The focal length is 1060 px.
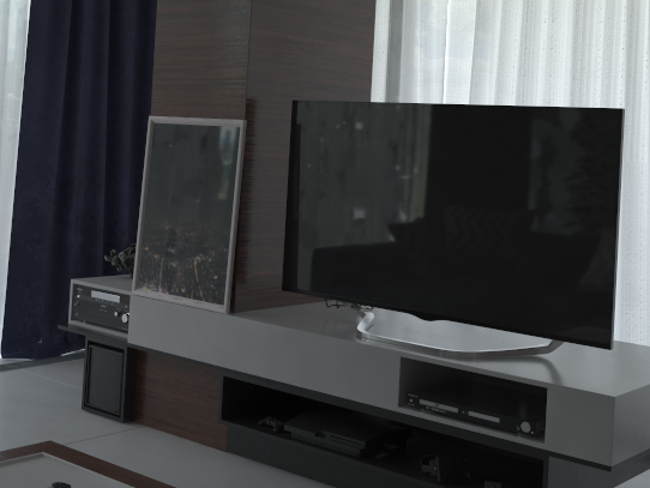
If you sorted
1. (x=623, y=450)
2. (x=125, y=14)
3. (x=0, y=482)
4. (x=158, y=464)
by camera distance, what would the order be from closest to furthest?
(x=0, y=482)
(x=623, y=450)
(x=158, y=464)
(x=125, y=14)

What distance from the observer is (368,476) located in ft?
11.7

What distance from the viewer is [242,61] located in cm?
382

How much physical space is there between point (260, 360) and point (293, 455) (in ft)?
1.10

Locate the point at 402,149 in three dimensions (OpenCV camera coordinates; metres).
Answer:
(0.26, -0.32, 3.61)

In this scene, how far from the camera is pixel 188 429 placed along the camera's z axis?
159 inches

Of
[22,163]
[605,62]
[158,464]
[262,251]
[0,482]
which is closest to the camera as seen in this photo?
[0,482]

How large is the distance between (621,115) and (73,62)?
304 centimetres

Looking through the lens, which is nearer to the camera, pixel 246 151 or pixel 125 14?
pixel 246 151

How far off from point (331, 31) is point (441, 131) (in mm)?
894

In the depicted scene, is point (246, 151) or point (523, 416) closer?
point (523, 416)

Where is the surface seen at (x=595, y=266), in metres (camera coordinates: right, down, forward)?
(0.79, 0.06, 3.23)

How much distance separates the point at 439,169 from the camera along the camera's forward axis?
139 inches

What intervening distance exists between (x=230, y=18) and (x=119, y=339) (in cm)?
134

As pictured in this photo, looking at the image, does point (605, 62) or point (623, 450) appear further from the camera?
point (605, 62)

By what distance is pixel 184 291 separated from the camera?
13.1 feet

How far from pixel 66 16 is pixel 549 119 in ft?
9.13

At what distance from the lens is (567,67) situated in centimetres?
473

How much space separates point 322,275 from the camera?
151 inches

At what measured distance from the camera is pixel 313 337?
361 centimetres

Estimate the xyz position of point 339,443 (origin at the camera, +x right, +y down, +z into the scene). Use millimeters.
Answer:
(43, 641, 3570)

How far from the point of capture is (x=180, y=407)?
4070 millimetres

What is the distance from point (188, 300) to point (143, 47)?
2.15m
